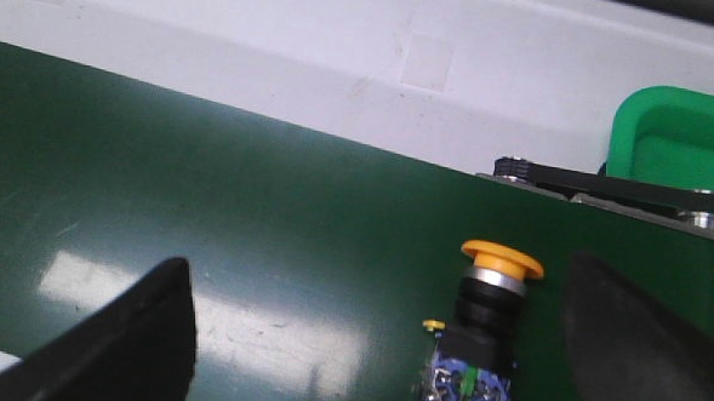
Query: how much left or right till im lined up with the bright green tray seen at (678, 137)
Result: 18.4 cm right
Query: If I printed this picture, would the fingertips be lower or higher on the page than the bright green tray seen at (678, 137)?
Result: lower
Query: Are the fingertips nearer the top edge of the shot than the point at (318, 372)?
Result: yes
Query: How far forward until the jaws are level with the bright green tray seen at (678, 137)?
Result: ~25.9 cm
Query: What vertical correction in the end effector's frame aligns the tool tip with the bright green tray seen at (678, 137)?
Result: 6.2 cm down
